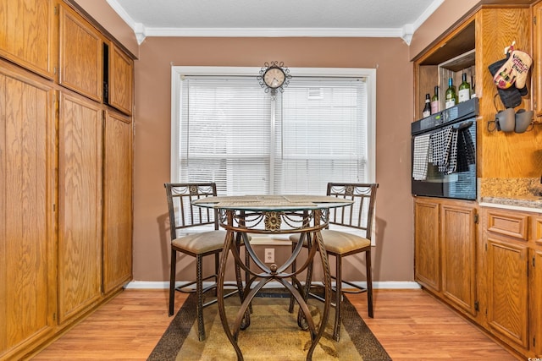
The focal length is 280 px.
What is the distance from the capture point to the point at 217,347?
171 centimetres

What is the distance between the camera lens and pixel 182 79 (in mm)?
2732

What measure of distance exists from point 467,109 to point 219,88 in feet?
6.71

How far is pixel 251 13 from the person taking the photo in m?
2.43

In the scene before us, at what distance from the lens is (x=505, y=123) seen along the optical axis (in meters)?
1.77

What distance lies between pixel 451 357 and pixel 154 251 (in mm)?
2412

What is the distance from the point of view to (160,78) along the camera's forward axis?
8.82ft

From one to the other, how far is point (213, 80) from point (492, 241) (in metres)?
2.55

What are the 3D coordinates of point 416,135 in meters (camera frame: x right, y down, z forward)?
(1.34, -0.41, 2.60)

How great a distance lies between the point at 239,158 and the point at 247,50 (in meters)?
1.03

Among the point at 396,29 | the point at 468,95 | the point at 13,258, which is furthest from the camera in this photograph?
the point at 396,29

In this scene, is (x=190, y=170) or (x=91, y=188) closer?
(x=91, y=188)

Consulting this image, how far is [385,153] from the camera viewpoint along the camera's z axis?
271cm

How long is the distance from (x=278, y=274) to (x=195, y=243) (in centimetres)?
66

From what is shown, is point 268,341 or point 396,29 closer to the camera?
point 268,341

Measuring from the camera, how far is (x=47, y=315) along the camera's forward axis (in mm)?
1689

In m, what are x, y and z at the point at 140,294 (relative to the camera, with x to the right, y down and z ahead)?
(-1.16, 1.01, 2.51)

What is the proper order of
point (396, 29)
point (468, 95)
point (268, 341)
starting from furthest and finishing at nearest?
point (396, 29)
point (468, 95)
point (268, 341)

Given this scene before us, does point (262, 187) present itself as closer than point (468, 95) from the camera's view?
No

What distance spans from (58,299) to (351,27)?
10.3 ft

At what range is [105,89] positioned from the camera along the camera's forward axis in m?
2.27

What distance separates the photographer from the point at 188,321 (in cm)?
202

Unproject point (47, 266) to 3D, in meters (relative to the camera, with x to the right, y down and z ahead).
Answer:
(-1.33, 0.51, 1.68)
